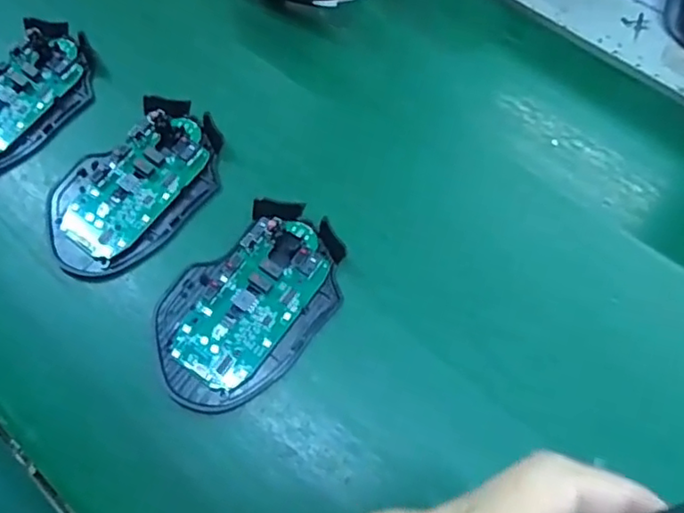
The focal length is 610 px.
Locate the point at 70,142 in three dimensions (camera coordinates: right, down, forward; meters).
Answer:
(-0.167, -0.069, 0.352)

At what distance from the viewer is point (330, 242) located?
329mm

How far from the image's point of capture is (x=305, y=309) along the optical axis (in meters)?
0.319

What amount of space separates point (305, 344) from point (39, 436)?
14.2 centimetres

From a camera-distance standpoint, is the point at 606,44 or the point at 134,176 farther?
the point at 606,44

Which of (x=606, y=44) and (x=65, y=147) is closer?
(x=65, y=147)

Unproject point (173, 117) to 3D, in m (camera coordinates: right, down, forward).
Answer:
(-0.102, -0.084, 0.351)

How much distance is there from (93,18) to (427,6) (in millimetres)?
235

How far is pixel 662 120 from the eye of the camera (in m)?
0.388

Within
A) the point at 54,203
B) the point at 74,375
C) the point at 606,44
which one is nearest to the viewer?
the point at 74,375

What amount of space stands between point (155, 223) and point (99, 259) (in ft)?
0.119

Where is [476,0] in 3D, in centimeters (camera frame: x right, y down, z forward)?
(8.7, -17.2, 41.3)

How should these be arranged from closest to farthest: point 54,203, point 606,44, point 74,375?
point 74,375 → point 54,203 → point 606,44

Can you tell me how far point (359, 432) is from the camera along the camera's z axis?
0.304 meters

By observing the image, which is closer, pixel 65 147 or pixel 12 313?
pixel 12 313

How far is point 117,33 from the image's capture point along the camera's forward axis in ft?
1.311

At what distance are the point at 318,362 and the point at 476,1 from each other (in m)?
0.265

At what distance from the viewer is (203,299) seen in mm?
314

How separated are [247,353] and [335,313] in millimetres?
51

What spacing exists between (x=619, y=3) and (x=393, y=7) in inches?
5.77

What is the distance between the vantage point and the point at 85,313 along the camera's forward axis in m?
0.315

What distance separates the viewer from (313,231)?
335mm

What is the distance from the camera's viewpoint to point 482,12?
410 mm
